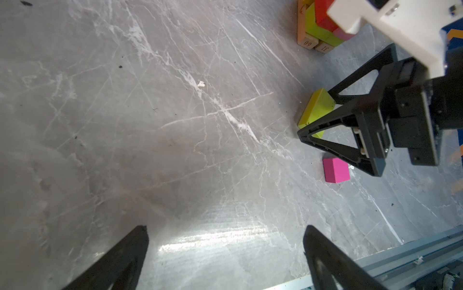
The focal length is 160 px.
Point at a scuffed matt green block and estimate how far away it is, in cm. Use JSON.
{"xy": [319, 32], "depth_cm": 21.2}
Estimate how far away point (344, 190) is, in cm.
23.6
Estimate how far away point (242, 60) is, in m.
0.189
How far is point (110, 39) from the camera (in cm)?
13.9
